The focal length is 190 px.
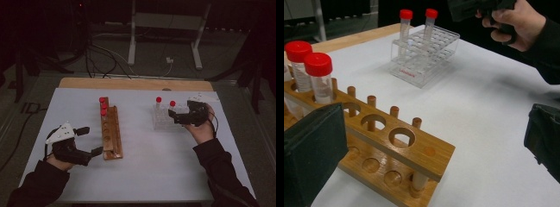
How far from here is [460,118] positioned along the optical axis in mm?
325

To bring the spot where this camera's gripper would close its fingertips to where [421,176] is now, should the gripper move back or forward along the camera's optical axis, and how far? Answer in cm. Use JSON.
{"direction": "forward", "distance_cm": 5.5}

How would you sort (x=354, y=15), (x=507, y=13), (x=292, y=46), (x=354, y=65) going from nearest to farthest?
(x=292, y=46)
(x=507, y=13)
(x=354, y=65)
(x=354, y=15)

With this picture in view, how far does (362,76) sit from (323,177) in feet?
1.065

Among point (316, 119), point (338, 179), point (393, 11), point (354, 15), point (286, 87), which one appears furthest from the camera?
point (354, 15)

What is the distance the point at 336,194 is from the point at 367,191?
3.3 cm

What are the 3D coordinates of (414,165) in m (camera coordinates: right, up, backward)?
(-0.006, -0.049, -0.147)

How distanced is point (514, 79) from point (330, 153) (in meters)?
0.485

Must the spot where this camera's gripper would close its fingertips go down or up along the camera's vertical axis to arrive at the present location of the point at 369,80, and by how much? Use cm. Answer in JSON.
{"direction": "up", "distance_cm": 5.3}

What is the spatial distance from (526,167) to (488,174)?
0.064 m

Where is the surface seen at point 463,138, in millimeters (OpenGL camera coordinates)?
(64, -54, -291)

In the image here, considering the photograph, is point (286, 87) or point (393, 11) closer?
point (286, 87)

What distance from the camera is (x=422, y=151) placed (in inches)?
6.10

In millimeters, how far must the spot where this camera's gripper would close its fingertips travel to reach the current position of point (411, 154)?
52

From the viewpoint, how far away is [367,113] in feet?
0.584

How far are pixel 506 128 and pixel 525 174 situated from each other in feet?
0.279

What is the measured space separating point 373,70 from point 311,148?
35.1 centimetres

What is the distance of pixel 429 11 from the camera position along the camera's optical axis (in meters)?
0.348

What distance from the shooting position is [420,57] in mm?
346

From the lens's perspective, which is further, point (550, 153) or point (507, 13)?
point (507, 13)

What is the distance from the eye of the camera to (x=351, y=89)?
0.222 m

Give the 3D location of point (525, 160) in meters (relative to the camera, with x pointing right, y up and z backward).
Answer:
(0.150, -0.084, -0.275)

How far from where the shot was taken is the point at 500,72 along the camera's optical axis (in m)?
0.484

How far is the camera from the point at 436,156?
6.04 inches

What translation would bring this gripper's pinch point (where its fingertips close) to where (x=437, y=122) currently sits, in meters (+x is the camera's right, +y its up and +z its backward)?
(0.019, -0.023, -0.196)

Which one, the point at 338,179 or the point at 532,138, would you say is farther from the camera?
the point at 338,179

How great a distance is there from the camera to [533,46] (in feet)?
1.182
